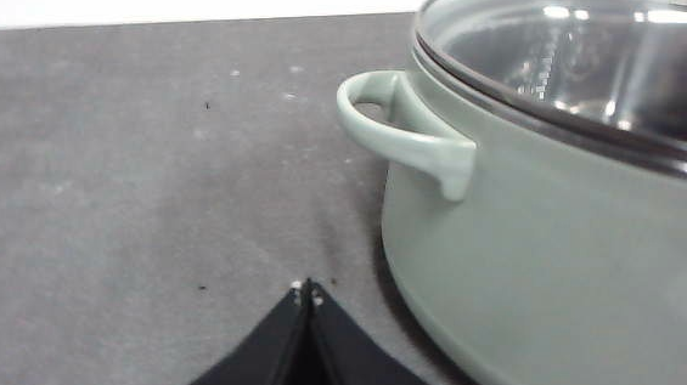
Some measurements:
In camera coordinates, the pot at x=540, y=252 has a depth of 18.3 centimeters.
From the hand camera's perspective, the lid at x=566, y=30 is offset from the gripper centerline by 4.6 centimeters up.
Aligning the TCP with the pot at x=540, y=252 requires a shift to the right.
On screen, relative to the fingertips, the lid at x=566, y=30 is higher.
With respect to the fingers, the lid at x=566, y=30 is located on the right.
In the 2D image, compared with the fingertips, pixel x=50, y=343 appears lower.
